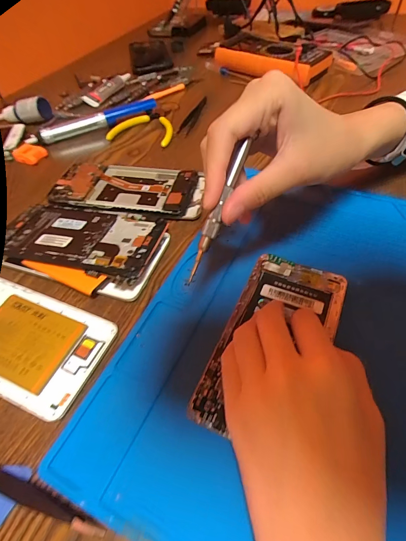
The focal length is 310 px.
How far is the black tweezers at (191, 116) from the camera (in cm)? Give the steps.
Opposite edges: (205, 96), (180, 133)
Real size across the view ≈ 6.3 cm
Apparent size = √((205 − 180)² + (133 − 96)²) = 45 px
Distance = focal length × real size / apparent size = 310 × 6.3 / 45 = 43.4 cm
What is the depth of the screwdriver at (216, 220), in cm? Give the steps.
Opposite edges: (247, 138), (189, 284)
Real size across the view ≈ 9.7 cm
Apparent size = √((247 − 189)² + (284 − 138)²) = 157 px
Distance = focal length × real size / apparent size = 310 × 9.7 / 157 = 19.2 cm
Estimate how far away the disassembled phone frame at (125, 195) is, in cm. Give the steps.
Opposite edges: (52, 186), (202, 198)
Real size across the view ≈ 15.9 cm
Apparent size = √((202 − 52)² + (198 − 186)²) = 150 px
Distance = focal length × real size / apparent size = 310 × 15.9 / 150 = 32.9 cm
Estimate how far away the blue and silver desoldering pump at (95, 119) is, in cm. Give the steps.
Opposite edges: (32, 142), (156, 106)
Real size across the view ≈ 17.7 cm
Apparent size = √((156 − 32)² + (142 − 106)²) = 129 px
Distance = focal length × real size / apparent size = 310 × 17.7 / 129 = 42.5 cm
